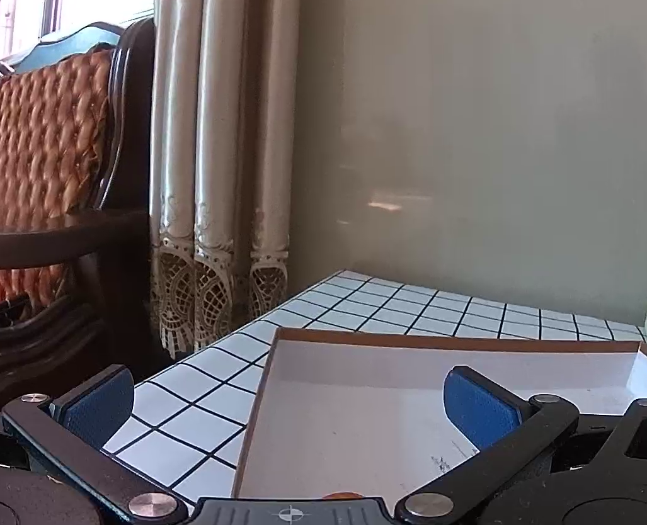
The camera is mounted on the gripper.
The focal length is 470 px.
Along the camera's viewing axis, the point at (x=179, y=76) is 0.593 m out.
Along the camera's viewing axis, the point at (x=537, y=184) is 0.581 m out.
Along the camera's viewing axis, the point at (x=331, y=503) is 0.063 m out.
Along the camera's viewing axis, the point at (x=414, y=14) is 0.603 m out.
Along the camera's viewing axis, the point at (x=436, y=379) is 0.361 m out.
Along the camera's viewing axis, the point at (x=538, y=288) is 0.602 m out.
